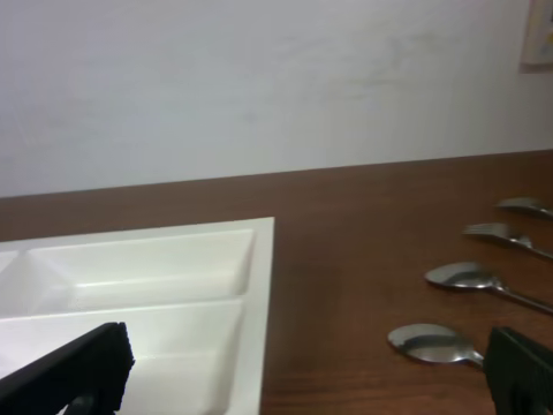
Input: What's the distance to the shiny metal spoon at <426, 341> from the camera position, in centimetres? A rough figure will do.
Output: Approximately 30 centimetres.
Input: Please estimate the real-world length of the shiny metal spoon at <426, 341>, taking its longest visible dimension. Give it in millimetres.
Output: That's around 64 millimetres.
